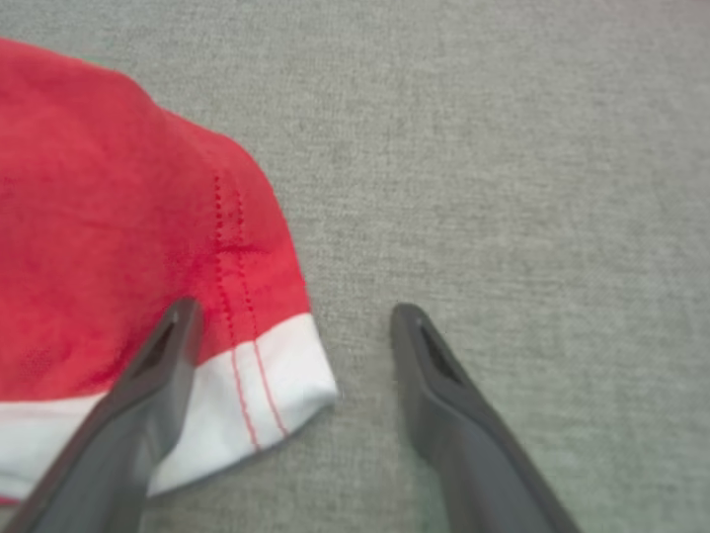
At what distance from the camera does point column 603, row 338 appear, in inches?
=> 4.1 inches
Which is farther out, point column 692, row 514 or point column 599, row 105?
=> point column 599, row 105
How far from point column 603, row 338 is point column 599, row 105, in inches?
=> 3.1 inches
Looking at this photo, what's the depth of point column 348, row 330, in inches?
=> 4.0 inches
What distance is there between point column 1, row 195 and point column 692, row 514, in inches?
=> 5.3 inches
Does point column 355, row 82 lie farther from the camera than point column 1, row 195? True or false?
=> true
